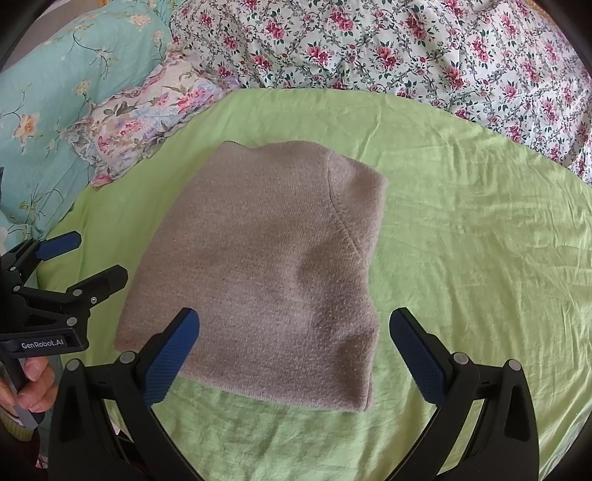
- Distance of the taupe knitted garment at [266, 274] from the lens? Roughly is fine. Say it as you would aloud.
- seventeen centimetres
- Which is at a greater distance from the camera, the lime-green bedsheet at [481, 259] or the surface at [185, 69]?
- the surface at [185, 69]
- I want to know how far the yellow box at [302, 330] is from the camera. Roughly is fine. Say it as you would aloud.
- no yellow box visible
